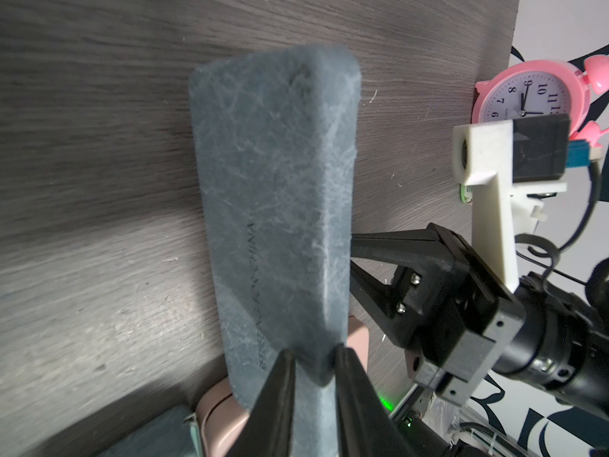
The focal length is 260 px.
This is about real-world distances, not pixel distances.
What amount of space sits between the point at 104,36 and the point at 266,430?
13.5cm

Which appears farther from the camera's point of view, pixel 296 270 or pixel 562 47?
pixel 562 47

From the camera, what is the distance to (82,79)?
3.70 inches

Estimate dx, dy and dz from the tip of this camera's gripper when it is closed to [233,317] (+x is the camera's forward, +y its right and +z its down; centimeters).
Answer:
(3.1, -3.7, -0.7)

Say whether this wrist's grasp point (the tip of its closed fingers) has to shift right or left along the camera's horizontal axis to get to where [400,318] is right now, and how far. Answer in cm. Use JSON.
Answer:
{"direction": "right", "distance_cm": 5.6}

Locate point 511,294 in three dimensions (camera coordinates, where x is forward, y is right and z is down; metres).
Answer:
(0.121, 0.099, 0.030)

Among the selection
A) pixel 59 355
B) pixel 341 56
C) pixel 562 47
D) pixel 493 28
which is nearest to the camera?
pixel 341 56

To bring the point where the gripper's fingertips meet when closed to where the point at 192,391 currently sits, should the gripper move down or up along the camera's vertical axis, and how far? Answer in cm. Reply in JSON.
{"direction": "down", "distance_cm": 4.2}

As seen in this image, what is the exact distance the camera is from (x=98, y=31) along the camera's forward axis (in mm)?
94

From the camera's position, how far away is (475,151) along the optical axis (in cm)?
13.2

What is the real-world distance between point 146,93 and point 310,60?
0.263 feet

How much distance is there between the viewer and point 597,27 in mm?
344

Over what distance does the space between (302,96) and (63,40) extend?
9.0 cm

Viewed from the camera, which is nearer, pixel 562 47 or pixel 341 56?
pixel 341 56

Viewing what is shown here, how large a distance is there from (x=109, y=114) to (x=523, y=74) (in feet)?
1.312

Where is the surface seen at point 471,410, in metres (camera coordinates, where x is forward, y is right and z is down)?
(0.652, 0.425, 0.434)

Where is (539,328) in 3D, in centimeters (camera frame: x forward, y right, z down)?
(13.9, 12.9, 5.1)

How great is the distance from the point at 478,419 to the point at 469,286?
74.8 cm

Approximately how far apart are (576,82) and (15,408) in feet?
1.539

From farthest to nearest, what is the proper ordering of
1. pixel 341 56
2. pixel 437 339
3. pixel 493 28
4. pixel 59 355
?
pixel 493 28 > pixel 437 339 > pixel 59 355 > pixel 341 56

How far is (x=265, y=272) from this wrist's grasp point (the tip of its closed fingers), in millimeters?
37

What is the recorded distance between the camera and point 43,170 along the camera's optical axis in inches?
3.68

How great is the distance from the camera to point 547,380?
5.78 inches

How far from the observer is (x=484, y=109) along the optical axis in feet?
1.055

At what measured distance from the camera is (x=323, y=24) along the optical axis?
6.06 inches

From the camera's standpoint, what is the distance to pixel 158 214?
121mm

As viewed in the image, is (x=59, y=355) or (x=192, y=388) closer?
(x=59, y=355)
